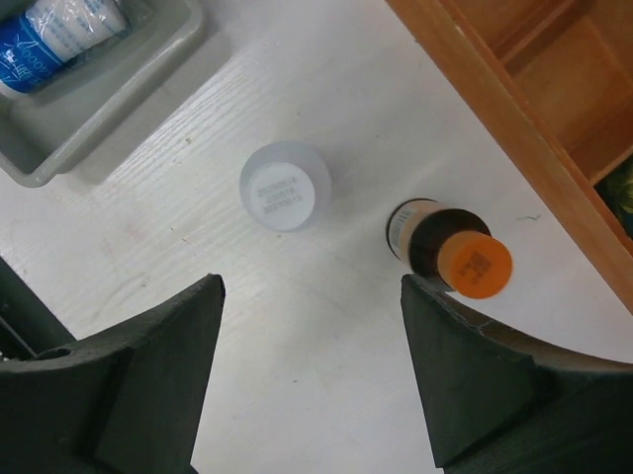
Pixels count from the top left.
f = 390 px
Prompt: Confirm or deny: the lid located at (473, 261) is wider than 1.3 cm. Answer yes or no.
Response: Yes.

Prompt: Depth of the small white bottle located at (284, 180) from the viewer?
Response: 15.5 cm.

